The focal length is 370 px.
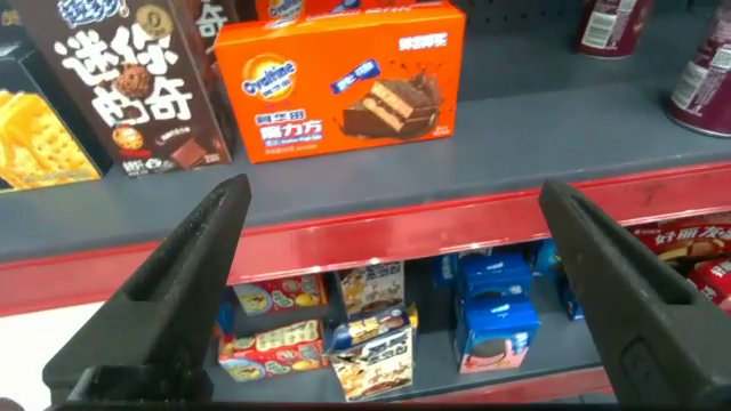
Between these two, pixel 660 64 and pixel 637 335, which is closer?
pixel 637 335

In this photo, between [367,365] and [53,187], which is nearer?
[53,187]

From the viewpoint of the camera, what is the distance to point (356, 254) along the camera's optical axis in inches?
11.20

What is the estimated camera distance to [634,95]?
377 millimetres

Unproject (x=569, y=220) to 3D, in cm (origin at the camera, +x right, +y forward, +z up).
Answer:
(5.6, 10.4, -0.3)

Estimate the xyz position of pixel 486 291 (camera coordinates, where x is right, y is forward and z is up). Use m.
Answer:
(0.176, 0.548, -0.117)

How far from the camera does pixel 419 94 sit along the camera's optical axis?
29.9 centimetres

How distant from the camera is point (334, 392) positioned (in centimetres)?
57.8

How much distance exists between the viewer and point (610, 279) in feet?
0.29

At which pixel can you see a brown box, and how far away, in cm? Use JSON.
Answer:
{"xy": [120, 93], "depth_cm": 26.4}

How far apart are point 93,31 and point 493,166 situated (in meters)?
0.29

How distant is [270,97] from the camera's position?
27.8cm

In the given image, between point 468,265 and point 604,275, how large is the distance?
504 mm

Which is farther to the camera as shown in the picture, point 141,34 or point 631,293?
point 141,34

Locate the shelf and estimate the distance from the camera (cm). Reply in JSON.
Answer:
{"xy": [537, 148], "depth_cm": 31.8}

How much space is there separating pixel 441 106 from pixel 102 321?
0.933 ft

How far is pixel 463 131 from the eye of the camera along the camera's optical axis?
340 mm

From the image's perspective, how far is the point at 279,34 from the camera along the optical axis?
25.3 centimetres

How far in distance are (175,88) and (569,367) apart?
0.69 metres
